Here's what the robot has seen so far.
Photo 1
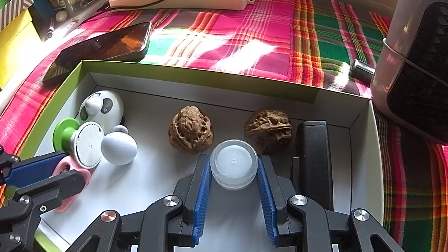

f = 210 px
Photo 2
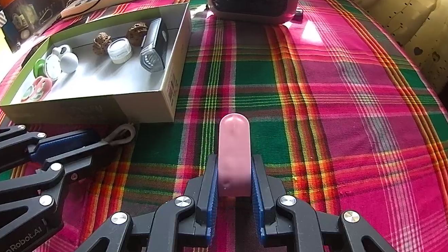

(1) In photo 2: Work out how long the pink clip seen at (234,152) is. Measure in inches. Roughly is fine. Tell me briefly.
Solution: Physically, the pink clip seen at (234,152) is about 2 inches in length.
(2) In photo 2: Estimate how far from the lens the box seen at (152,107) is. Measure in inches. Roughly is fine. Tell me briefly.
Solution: From the lens, the box seen at (152,107) is about 6 inches away.
